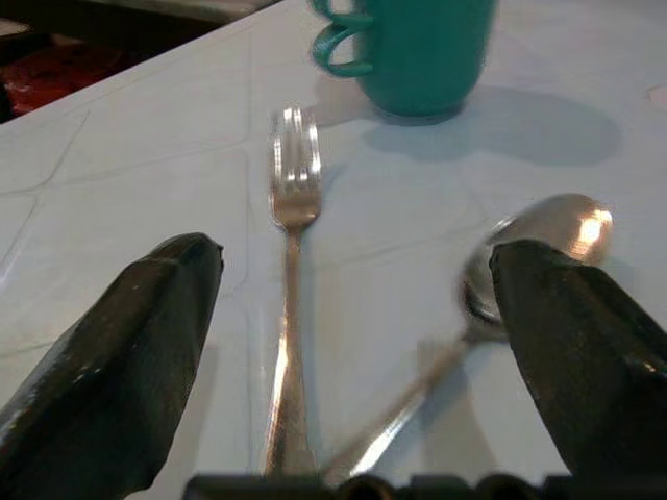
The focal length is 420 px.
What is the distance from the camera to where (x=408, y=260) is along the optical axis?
18.8 cm

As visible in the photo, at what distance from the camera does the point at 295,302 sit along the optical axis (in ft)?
0.57

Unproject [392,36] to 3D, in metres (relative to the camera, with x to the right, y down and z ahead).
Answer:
(0.030, -0.103, 0.209)

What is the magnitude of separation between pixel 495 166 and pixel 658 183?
8.1 cm

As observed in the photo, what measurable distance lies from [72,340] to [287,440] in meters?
0.09

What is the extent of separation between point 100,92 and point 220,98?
0.351 ft

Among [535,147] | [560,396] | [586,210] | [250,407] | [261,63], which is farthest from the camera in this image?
[261,63]

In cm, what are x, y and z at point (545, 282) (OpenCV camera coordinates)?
(4.1, 0.7, 8.0)

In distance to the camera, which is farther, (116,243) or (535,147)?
(535,147)

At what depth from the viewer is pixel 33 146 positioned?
11.41 inches

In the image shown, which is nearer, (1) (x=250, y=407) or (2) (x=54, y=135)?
(1) (x=250, y=407)

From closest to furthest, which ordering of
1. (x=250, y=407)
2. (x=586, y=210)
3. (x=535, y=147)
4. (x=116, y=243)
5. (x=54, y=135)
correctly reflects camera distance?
(x=250, y=407)
(x=586, y=210)
(x=116, y=243)
(x=535, y=147)
(x=54, y=135)

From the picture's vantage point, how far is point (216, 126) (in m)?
0.29

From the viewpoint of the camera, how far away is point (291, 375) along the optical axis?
149 millimetres

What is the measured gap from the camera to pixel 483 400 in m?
0.14

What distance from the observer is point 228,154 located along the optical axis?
0.26 m

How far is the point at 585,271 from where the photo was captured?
0.08 meters

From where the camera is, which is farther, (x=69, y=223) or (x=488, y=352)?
(x=69, y=223)

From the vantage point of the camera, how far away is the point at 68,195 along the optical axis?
0.804 feet

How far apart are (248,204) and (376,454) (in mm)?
141

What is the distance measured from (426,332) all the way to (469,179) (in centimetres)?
10.8

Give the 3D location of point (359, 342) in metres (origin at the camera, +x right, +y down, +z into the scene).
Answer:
(0.010, 0.037, 0.158)

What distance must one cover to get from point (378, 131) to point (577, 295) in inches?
8.54
